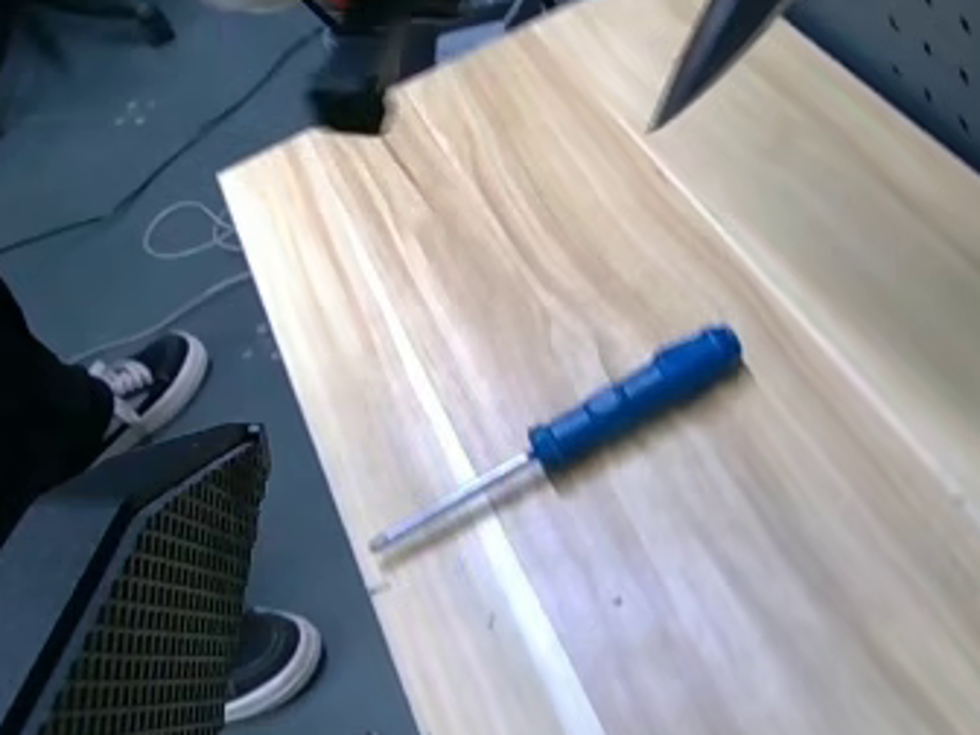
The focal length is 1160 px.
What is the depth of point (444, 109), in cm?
61.0
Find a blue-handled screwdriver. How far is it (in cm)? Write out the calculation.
Pixel: (704, 360)
Edge pixels: (372, 544), (736, 341)
Size in the image = sqrt((736 - 372)**2 + (544 - 341)**2) = 417 px
Physical size ~ 15.1 cm
Depth = focal length * physical size / size in the image = 1160 * 15.1 / 417 = 42.0 cm
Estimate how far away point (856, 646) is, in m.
0.35
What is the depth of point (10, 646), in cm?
6.5
